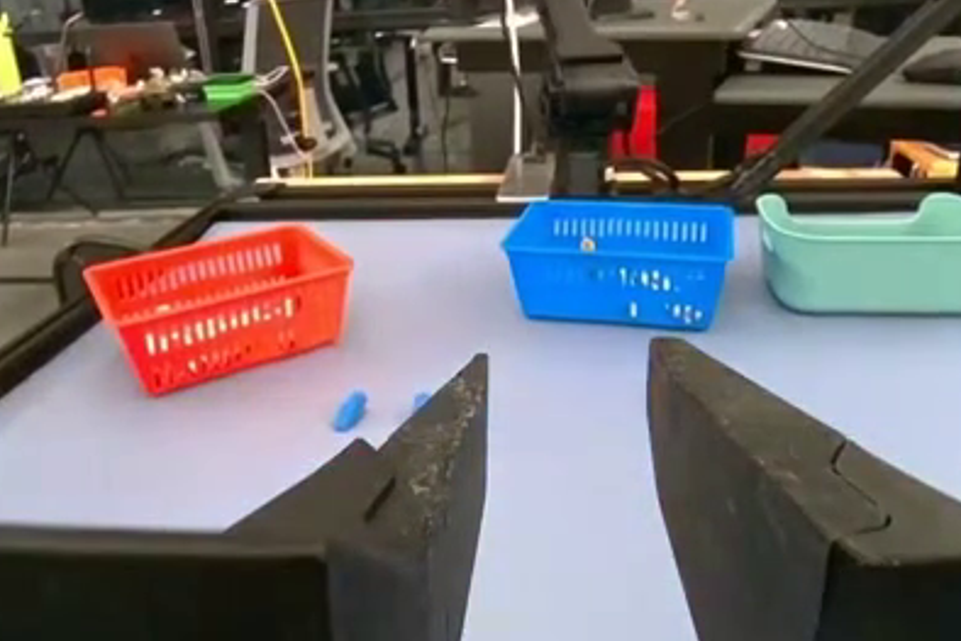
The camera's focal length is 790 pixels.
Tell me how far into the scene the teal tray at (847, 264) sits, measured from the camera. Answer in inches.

19.6

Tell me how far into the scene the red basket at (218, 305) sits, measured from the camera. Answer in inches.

18.7

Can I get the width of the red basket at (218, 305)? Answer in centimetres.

14.1

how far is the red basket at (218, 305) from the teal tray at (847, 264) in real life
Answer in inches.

15.4

